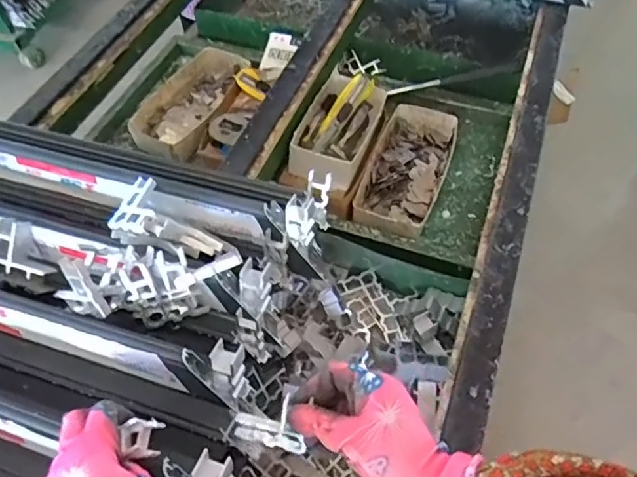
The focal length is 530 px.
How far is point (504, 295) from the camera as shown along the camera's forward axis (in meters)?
0.543

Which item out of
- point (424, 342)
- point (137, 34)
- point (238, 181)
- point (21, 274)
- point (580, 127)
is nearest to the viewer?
point (21, 274)

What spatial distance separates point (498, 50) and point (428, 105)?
0.371 meters

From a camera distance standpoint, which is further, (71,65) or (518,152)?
(71,65)

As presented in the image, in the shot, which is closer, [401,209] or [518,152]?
[518,152]

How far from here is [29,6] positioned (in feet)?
6.239

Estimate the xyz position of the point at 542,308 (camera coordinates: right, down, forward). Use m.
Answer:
(0.720, 0.226, 1.687)

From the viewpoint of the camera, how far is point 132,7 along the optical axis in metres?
0.845

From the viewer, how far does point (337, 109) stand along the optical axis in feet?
2.540

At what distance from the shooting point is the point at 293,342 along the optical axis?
2.072 feet

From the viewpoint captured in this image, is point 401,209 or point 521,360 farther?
point 521,360

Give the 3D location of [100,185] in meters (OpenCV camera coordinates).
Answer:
(-0.238, -0.058, 0.575)

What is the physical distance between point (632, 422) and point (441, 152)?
1.210 meters

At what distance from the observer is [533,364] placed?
1.707 metres

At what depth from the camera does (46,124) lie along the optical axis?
2.408 feet

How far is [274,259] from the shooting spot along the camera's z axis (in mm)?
539

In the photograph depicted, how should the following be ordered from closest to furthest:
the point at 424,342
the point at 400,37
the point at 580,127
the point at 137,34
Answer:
1. the point at 424,342
2. the point at 137,34
3. the point at 400,37
4. the point at 580,127

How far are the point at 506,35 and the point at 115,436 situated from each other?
3.718ft

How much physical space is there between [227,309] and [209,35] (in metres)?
0.722

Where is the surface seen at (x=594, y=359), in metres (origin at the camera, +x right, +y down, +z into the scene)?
(0.843, 0.370, 1.608)

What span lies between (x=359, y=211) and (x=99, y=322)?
0.416 meters

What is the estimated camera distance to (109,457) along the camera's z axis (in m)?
0.350

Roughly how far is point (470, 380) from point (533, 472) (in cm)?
16.2
